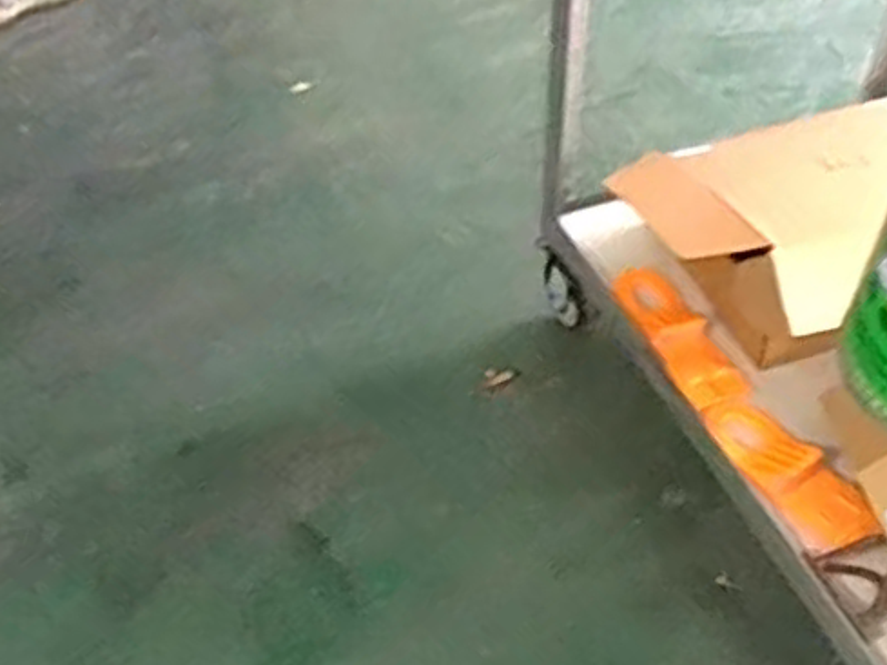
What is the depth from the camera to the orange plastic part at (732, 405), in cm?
106.4
